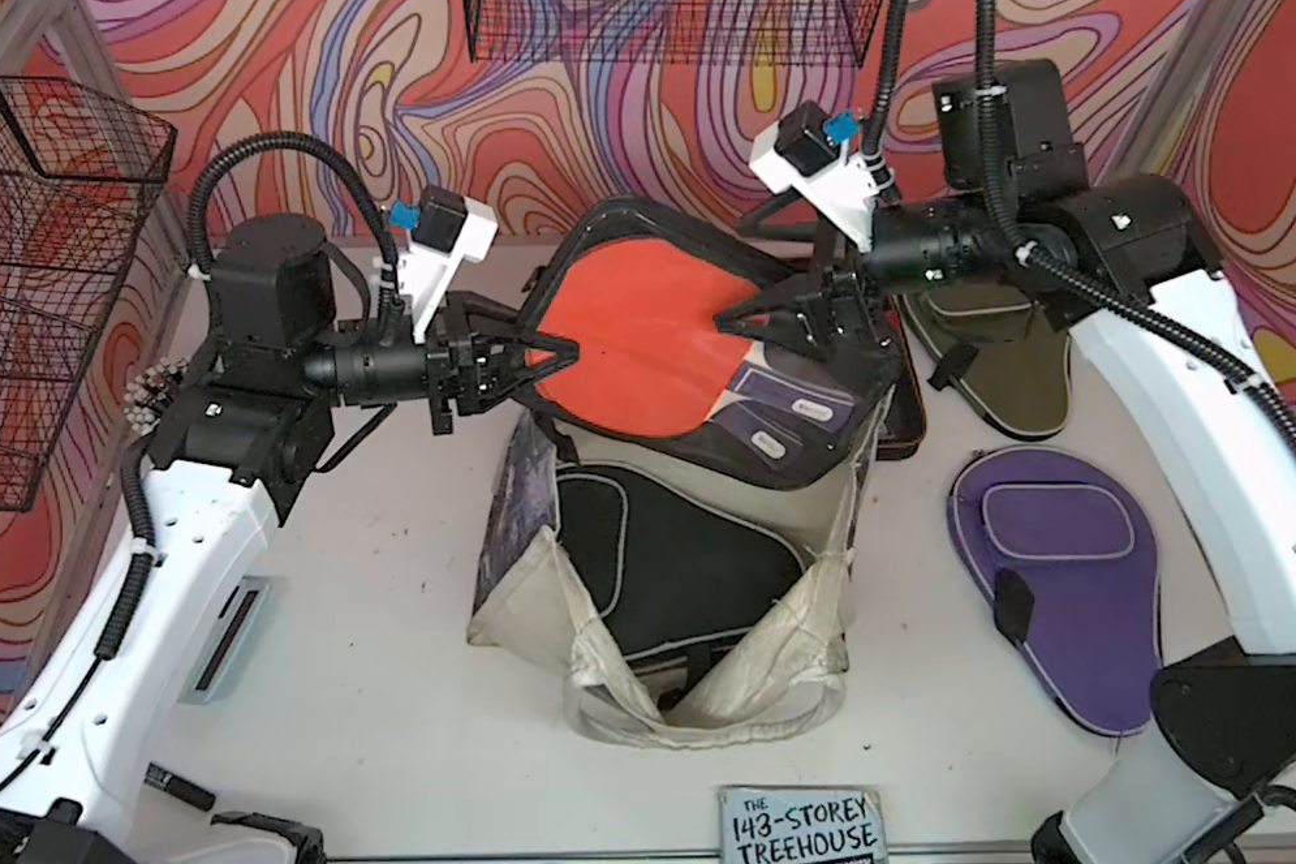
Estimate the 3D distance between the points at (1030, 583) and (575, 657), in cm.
51.8
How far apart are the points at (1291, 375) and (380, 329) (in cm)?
85.4
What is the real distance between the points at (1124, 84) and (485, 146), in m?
0.745
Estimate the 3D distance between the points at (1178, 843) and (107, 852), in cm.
58.3
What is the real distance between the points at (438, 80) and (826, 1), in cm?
43.6
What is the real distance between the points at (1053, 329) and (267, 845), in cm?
58.5
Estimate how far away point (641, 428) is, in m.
0.693
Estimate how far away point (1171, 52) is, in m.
1.051
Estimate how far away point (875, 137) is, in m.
0.552
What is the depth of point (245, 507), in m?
0.502
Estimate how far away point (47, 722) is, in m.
0.419
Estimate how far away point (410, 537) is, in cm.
96.7
